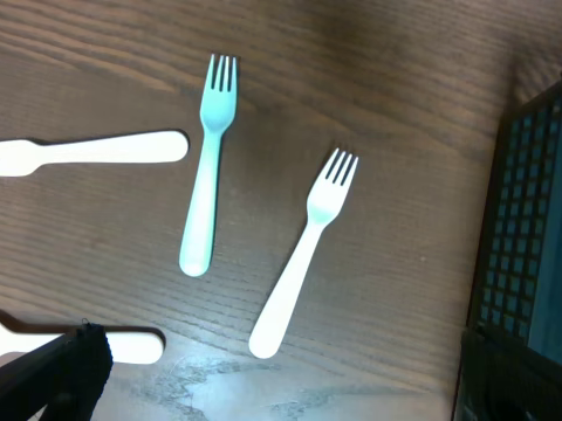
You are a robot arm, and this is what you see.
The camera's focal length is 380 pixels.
[INFO] fingers to the white handle @ (272,323) forward along the tool axis: 14.4 cm.
[INFO] distance from fingertips to the white fork @ (9,158): 27.6 cm.
